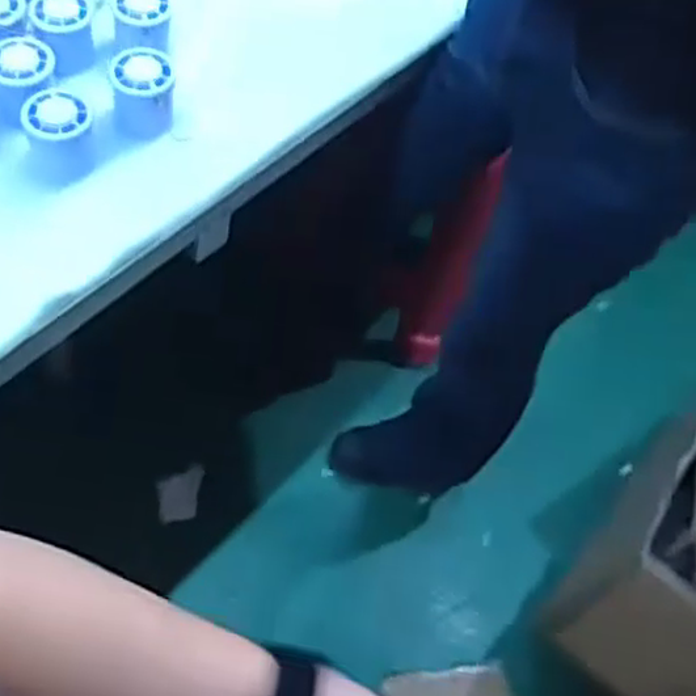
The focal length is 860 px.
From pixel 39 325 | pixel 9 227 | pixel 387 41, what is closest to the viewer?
pixel 39 325

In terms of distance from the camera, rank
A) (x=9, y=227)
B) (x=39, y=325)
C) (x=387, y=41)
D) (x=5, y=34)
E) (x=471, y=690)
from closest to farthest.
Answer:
(x=39, y=325) → (x=5, y=34) → (x=9, y=227) → (x=387, y=41) → (x=471, y=690)

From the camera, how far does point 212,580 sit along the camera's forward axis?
1361 millimetres

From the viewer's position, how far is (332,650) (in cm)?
136.4

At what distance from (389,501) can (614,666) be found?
0.400m

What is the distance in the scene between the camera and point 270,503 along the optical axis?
4.612ft

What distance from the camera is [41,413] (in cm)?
117.5

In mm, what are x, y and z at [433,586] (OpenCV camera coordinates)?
(121, 357, 1398)

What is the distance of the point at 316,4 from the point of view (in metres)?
1.073

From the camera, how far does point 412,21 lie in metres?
1.100

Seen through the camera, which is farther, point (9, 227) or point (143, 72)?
point (9, 227)

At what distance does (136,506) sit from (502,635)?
57.3 cm

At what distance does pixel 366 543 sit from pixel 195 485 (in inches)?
11.04

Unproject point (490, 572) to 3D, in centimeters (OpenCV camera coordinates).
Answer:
(20.7, 33.3, 140.0)

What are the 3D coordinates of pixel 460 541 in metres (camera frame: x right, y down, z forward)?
(0.165, 0.293, 1.414)

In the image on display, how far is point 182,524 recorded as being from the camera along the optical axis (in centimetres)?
135.0

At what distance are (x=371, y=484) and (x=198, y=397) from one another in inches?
12.11

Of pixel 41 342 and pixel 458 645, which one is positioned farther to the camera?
pixel 458 645

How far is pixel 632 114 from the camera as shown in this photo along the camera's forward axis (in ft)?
2.306

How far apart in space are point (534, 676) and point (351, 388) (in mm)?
509

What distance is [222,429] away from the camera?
1.387m

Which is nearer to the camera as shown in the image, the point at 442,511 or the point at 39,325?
the point at 39,325

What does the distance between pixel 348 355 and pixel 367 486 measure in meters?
0.256
